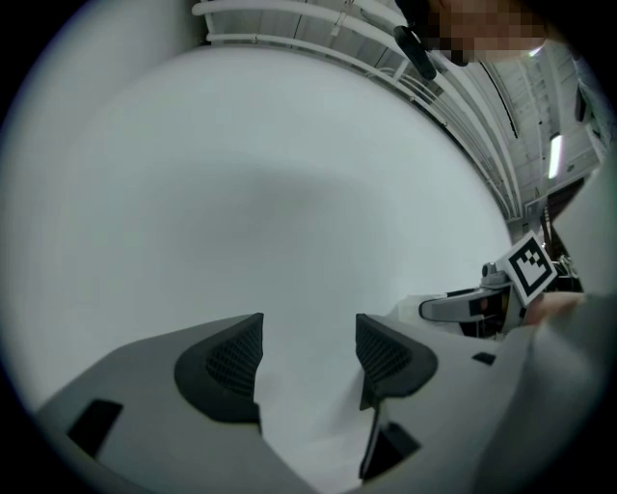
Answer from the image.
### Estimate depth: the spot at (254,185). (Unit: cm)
18

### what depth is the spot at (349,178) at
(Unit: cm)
23

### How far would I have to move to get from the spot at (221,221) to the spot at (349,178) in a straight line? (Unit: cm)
21

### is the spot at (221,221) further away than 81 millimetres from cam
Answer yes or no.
Yes.

